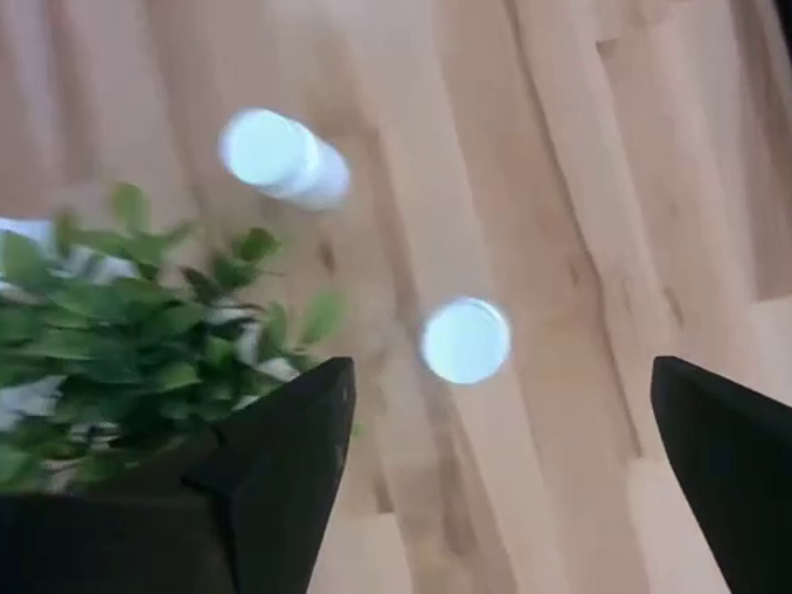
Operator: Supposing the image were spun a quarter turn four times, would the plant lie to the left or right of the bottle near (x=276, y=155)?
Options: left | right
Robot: left
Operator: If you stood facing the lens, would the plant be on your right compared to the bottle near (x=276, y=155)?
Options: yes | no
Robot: yes
